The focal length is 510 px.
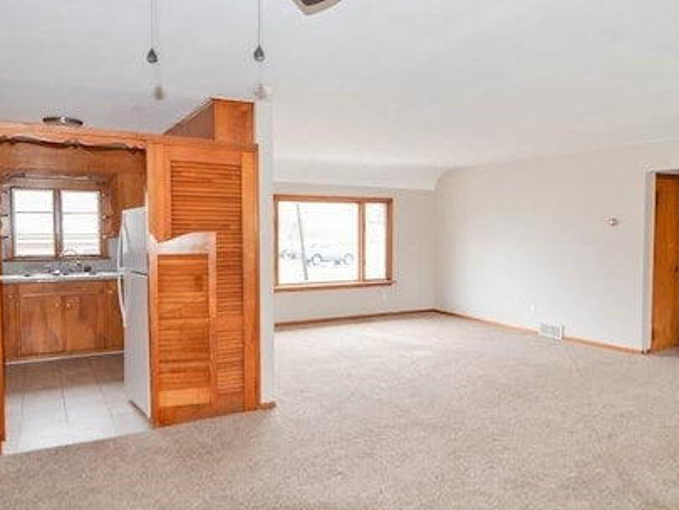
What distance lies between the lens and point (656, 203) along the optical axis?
5932 millimetres

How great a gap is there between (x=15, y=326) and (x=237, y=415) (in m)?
3.10

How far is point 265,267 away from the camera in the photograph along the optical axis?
3955 mm

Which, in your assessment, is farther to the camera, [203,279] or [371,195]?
[371,195]

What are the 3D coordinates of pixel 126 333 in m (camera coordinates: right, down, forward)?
(-1.79, 0.65, 4.16)

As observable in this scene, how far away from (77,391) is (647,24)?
4839 millimetres

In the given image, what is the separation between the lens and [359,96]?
3.73 metres

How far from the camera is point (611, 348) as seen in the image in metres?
6.16

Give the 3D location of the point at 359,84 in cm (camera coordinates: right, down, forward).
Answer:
(13, -115, 344)

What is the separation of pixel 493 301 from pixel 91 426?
19.2 feet

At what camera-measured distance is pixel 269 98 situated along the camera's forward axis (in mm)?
3757

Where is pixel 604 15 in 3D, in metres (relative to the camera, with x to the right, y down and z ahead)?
(1.21, -1.10, 2.40)

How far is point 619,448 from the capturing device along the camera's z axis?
3409 millimetres

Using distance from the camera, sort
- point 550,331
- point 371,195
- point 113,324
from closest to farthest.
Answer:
point 113,324
point 550,331
point 371,195

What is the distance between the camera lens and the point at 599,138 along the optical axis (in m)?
5.56

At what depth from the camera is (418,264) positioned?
28.5 ft

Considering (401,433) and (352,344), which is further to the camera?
(352,344)

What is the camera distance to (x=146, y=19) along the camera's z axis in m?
2.34

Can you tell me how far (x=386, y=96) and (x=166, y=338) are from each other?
2.37 meters

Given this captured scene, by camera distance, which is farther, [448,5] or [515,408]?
[515,408]

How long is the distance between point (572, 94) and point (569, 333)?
381cm

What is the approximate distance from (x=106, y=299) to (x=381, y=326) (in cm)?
383

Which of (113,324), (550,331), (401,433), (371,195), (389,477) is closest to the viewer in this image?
(389,477)
